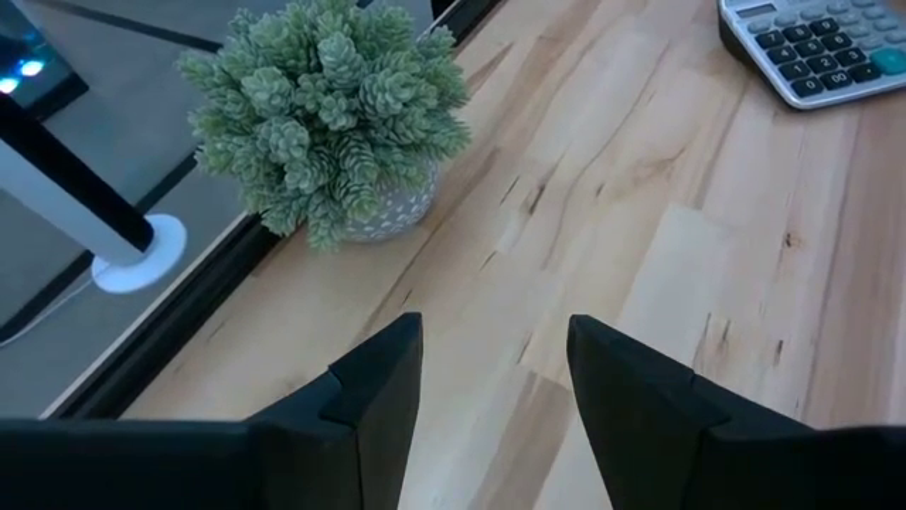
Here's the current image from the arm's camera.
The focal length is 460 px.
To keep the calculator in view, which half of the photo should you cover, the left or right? left
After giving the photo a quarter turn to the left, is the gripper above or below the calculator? below
